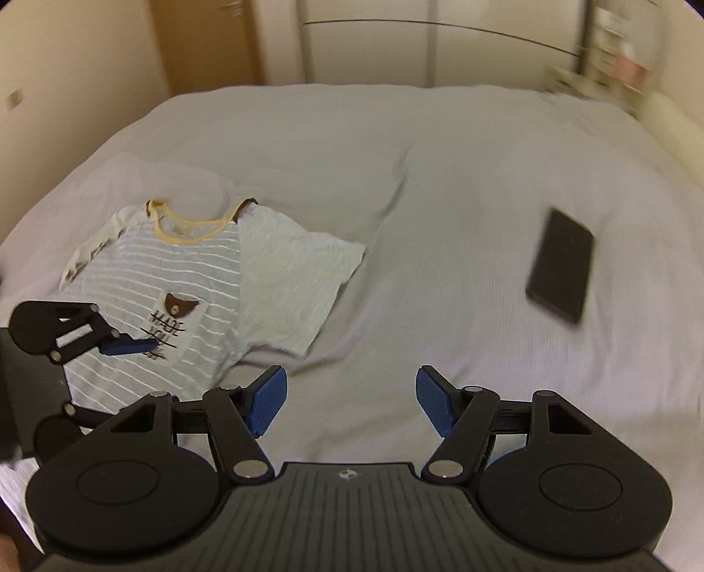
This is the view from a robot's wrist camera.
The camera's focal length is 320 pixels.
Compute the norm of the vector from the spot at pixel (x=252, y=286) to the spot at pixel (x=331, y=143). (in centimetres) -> 40.8 cm
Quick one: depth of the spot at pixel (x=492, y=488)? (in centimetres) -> 5.1 cm
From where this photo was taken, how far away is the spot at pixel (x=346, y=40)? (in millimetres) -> 1531 mm
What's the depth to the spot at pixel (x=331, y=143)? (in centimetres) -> 66.7 cm
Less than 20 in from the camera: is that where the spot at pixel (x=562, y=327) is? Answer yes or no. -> yes
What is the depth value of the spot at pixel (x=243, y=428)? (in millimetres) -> 71 mm
